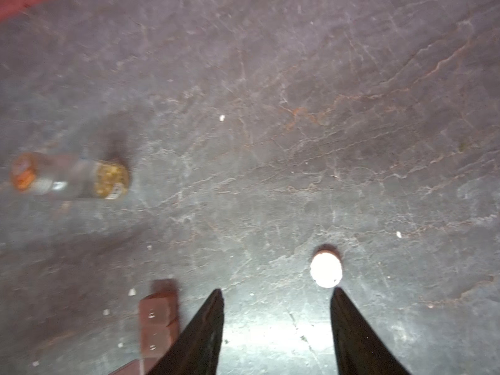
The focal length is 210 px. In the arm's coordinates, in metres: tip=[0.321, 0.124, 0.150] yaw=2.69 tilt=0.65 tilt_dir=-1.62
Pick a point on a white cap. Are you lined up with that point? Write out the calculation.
White cap: at (327, 267)
Where the gripper would land, going straight down: (310, 248)
Gap right in the picture ≈ 0.018 m
Gap up in the picture ≈ -0.015 m
Picture right, in the arm's axes = (cos(yaw), sin(yaw)) = (cos(2.69), sin(2.69)) = (-0.900, 0.436)
Picture up, in the arm's axes = (-sin(yaw), cos(yaw)) = (-0.436, -0.900)
Move = gap right · picture right + gap up · picture up = 0.018 · (-0.900, 0.436) + (-0.015) · (-0.436, -0.900) = (-0.010, 0.021) m
Goal = tip + move = (0.321, 0.124) + (-0.010, 0.021) = (0.311, 0.145) m
Length of the move = √((-0.010)² + 0.021²) = 0.023 m
Lined up (within 0.02 m)? 0.023 ≥ 0.02, so no
